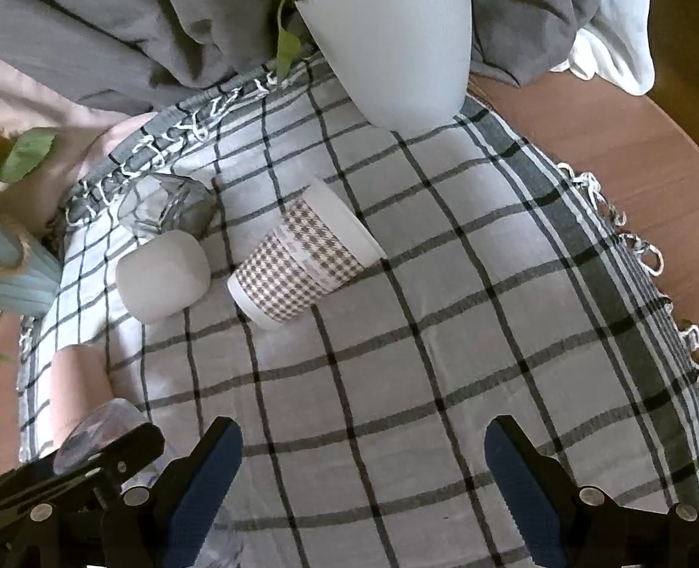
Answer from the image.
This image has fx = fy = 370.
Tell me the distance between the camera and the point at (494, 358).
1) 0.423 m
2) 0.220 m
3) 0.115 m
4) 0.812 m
2) 0.220 m
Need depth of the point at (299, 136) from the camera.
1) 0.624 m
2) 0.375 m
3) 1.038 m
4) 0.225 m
2) 0.375 m
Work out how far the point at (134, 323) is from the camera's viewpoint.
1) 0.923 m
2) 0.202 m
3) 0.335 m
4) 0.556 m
3) 0.335 m
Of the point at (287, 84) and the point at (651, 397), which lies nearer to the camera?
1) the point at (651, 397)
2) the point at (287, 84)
1) the point at (651, 397)
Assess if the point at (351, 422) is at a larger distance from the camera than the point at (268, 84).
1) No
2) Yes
1) No
